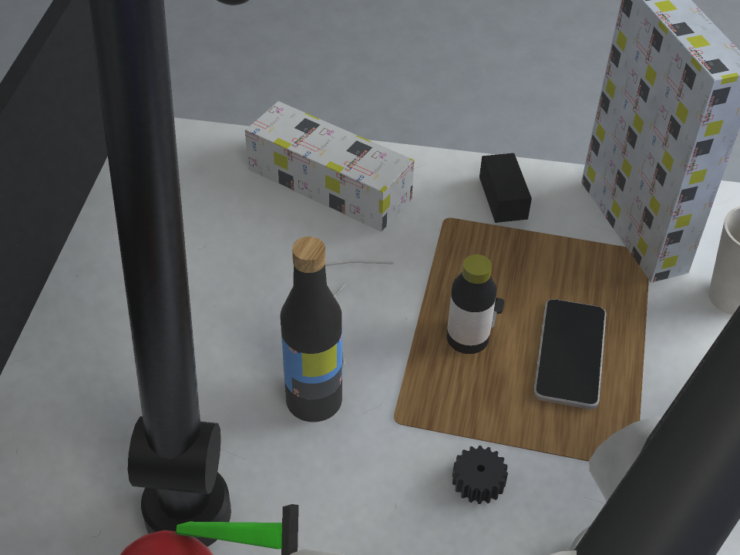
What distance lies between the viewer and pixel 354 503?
3.459 ft

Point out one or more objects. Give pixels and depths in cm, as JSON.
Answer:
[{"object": "block", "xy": [505, 187], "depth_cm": 131.2}, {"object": "box", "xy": [330, 165], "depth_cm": 129.1}]

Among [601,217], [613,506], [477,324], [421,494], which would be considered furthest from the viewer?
[601,217]

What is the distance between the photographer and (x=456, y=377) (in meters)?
1.160

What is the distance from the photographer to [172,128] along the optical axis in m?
0.751

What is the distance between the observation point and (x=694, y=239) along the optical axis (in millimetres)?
1225

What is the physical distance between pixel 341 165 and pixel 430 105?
3.958ft

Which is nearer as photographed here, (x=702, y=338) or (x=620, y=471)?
(x=620, y=471)

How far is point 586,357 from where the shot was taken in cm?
117.1

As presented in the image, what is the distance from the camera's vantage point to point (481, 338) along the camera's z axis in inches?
45.91

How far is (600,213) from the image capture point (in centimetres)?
133.9

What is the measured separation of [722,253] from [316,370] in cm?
47.6

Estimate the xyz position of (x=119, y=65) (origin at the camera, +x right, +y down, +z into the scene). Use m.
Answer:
(-0.164, -0.139, 0.702)

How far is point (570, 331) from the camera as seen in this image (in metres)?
1.196

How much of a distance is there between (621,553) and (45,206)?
2.779 feet

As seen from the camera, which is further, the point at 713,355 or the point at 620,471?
the point at 620,471

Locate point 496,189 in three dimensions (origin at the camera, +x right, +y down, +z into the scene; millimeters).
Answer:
(155, -108, 1310)

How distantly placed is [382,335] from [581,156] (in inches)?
50.20
